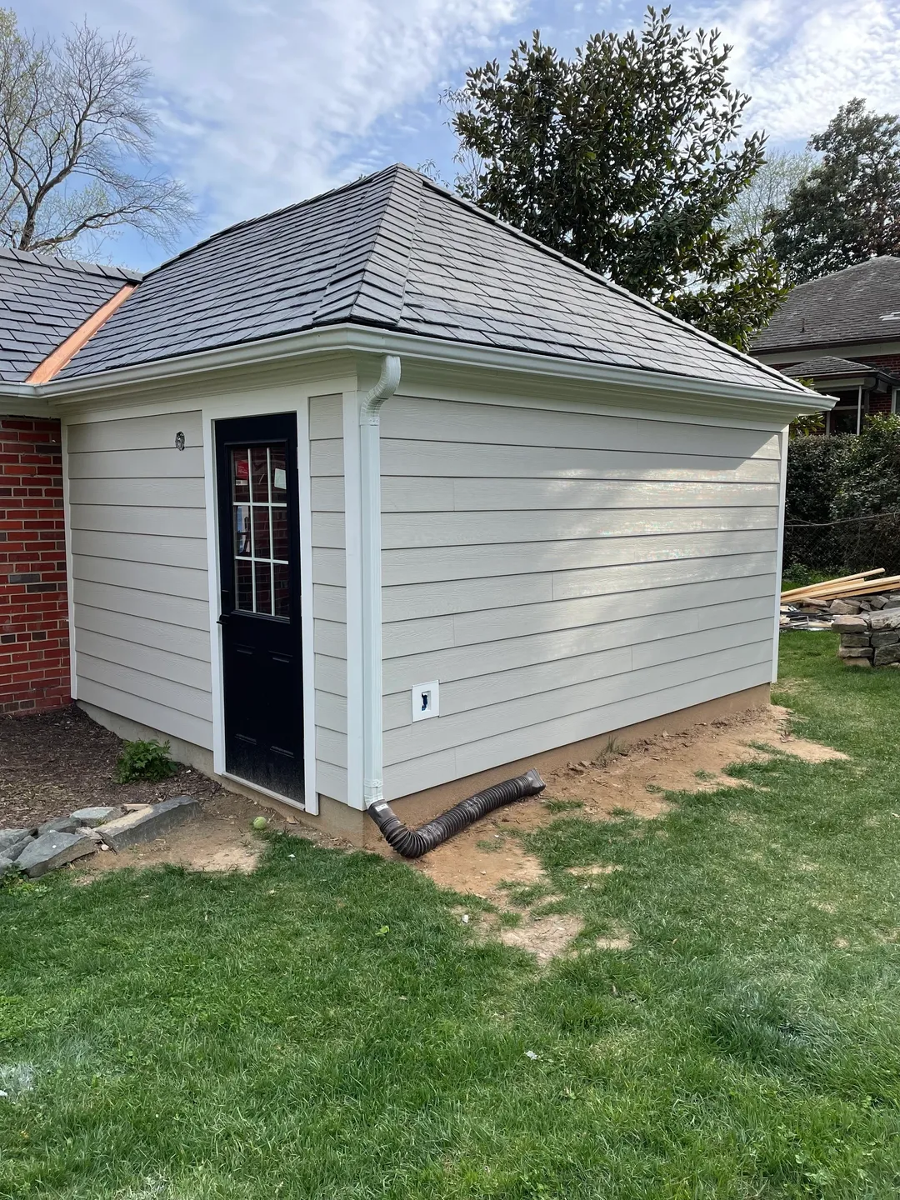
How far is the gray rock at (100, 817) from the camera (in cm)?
495.7
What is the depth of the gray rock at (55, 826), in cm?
480.5
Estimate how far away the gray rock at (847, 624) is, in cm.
929.7
